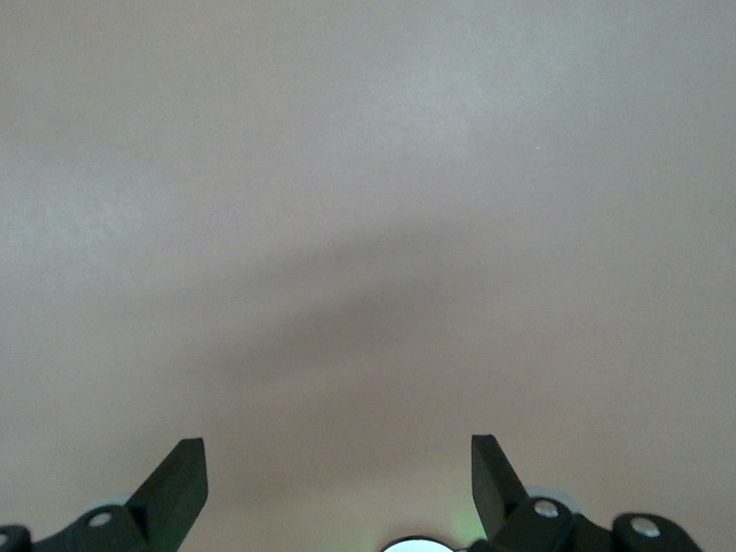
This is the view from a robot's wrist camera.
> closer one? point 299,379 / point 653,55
Point 653,55
